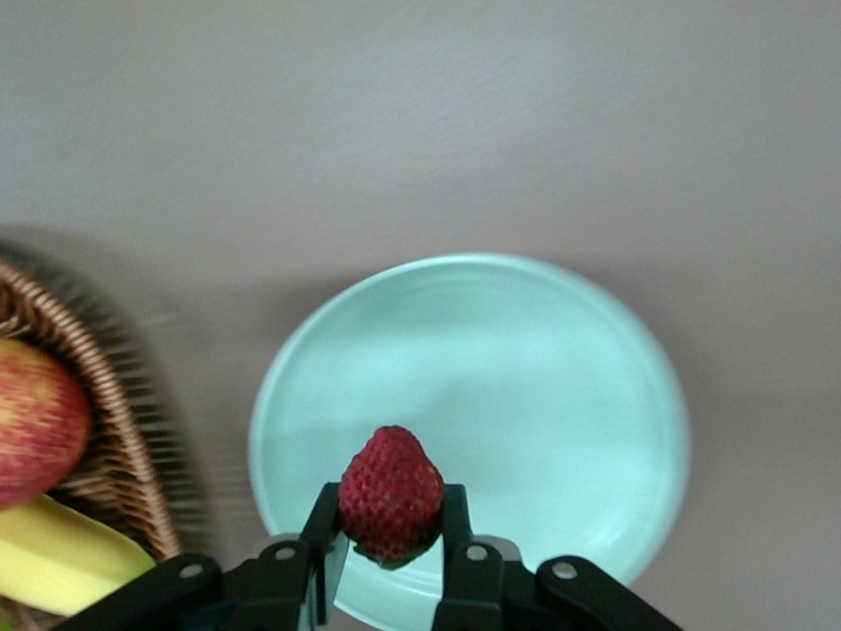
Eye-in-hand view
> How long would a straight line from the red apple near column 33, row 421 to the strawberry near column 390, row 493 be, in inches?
Approx. 6.4 in.
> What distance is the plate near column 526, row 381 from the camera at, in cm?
Approx. 24.8 cm.
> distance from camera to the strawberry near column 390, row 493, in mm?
Approx. 137 mm.
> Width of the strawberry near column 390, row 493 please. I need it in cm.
Approx. 3.1 cm.
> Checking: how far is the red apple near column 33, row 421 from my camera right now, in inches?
Approx. 8.0 in.
